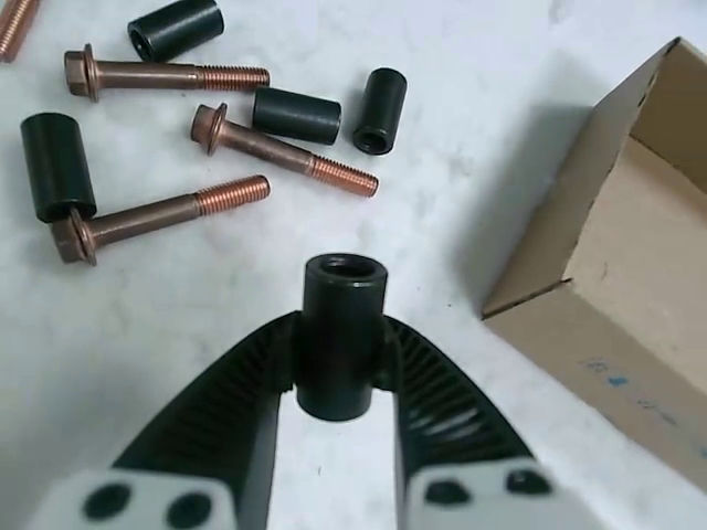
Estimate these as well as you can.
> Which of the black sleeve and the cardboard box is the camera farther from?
The cardboard box
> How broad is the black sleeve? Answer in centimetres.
Approx. 2.2 cm
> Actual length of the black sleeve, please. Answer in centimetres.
Approx. 4.2 cm
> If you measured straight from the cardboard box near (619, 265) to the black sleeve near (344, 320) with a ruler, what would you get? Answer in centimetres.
Approx. 16.3 cm
